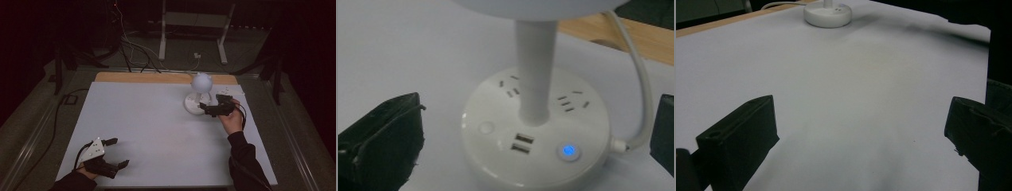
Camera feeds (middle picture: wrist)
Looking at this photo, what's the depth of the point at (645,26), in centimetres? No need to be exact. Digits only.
33

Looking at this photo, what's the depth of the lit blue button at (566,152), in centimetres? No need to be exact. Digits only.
17

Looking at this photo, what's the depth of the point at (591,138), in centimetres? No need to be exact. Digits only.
17

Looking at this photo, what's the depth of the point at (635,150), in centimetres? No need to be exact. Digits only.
20

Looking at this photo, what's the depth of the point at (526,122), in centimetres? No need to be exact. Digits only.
18

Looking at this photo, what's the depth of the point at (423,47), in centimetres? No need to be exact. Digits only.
30

